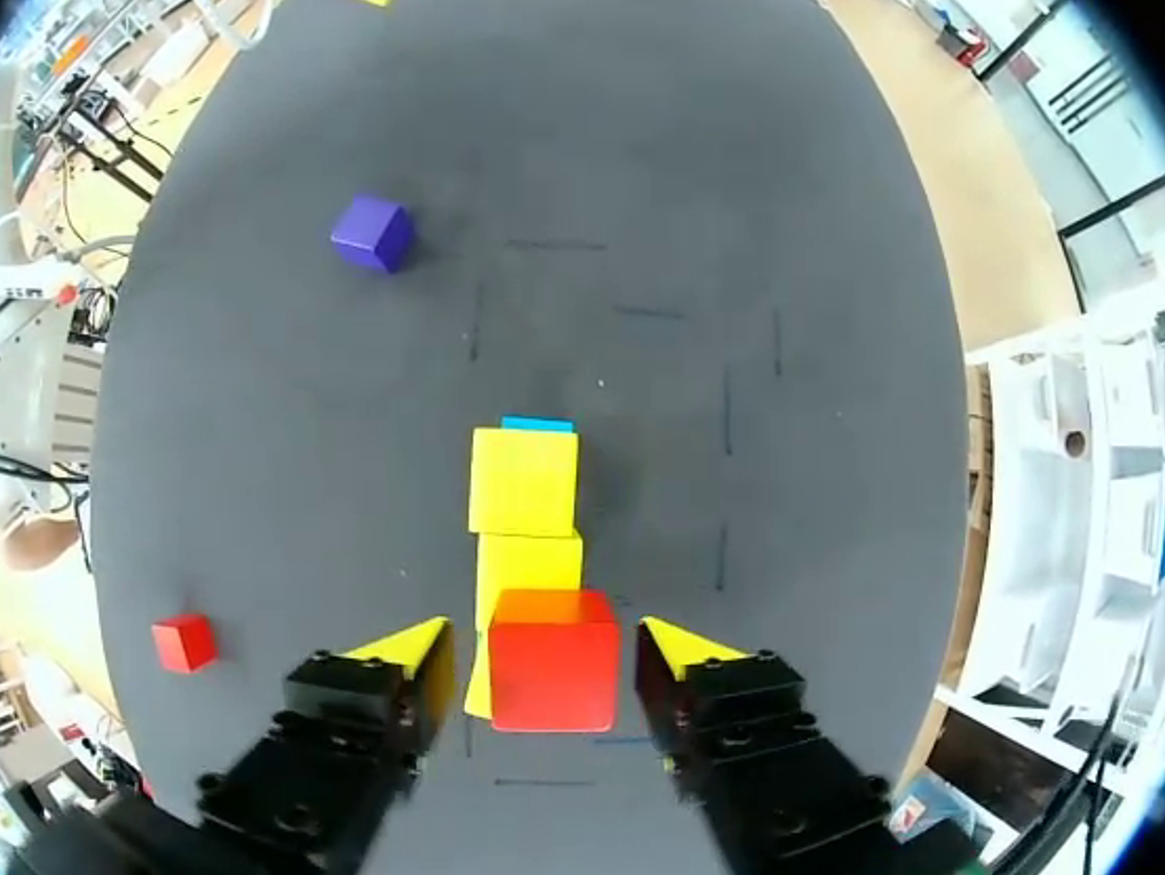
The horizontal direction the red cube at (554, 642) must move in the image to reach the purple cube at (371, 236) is left.
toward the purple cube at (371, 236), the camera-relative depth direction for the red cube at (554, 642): farther
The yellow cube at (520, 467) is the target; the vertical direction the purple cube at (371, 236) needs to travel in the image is down.
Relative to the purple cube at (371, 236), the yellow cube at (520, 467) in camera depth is closer.
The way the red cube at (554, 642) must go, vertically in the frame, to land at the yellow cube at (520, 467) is up.
